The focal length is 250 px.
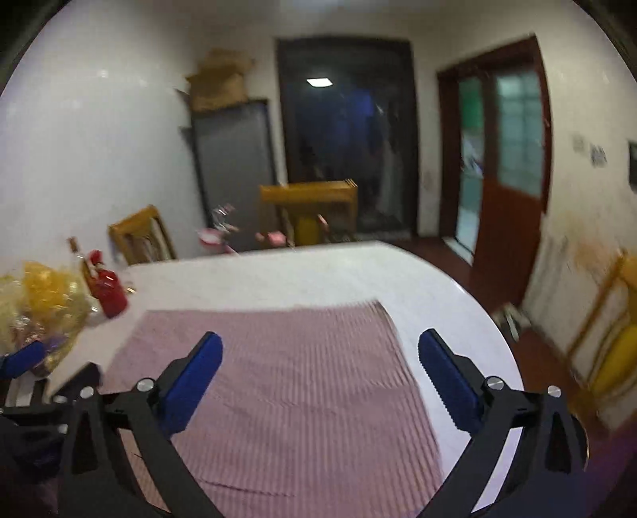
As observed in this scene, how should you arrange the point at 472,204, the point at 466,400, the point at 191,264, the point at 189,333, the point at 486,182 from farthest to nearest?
the point at 472,204 > the point at 486,182 > the point at 191,264 > the point at 189,333 > the point at 466,400

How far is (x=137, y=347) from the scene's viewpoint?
39.9 centimetres

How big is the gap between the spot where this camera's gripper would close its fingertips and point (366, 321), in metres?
0.360

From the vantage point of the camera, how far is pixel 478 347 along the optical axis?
363 millimetres

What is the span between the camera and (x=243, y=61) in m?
1.311

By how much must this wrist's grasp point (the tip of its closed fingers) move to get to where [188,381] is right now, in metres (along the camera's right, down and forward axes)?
(-0.057, 0.013, -0.047)

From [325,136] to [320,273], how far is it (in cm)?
226.2

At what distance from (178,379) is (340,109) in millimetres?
2810

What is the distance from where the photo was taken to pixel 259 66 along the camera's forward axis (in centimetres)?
187.5

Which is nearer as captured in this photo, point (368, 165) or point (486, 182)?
point (486, 182)

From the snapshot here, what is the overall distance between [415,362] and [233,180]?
181.2 centimetres

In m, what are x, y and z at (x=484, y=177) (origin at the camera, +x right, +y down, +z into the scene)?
(1.463, -0.768, 1.747)

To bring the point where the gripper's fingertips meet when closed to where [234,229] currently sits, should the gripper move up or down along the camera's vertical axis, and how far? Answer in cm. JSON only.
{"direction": "up", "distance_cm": 23.9}

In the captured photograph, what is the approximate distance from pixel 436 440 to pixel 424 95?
2965 mm

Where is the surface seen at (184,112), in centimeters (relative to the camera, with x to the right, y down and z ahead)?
(-109.4, -119.2, 143.7)

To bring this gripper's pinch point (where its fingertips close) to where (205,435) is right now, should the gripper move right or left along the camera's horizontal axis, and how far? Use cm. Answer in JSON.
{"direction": "left", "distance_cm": 16.6}

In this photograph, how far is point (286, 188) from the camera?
3.149ft

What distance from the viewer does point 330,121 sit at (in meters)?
2.348

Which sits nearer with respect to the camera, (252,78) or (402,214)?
(252,78)

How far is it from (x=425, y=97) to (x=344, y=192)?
221.5cm

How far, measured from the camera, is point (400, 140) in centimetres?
250.6

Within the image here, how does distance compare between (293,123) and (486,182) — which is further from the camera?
(293,123)

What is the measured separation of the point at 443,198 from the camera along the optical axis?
2.596 meters

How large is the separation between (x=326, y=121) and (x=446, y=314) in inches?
99.10

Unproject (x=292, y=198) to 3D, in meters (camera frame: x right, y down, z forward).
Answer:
(-0.120, -0.261, 0.962)

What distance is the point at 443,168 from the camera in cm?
243.2

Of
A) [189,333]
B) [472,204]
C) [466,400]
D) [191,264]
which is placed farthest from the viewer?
[472,204]
